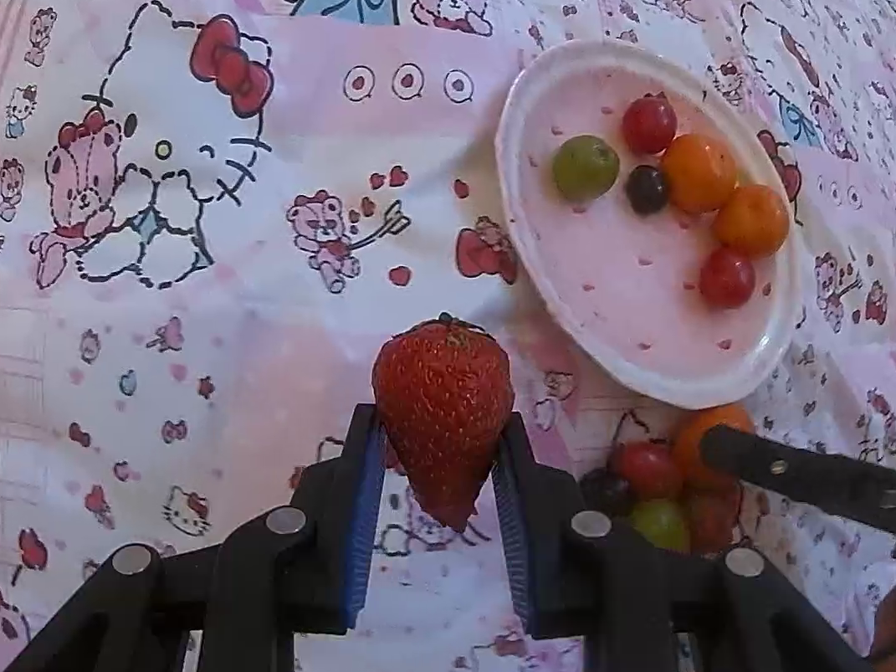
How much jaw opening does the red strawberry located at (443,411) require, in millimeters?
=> Around 29 millimeters, I'd say.
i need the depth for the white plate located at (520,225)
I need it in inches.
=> 8.0 inches.
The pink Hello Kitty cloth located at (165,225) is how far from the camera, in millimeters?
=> Roughly 181 millimeters.
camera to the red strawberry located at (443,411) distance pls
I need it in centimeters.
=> It's about 10.2 centimeters away.
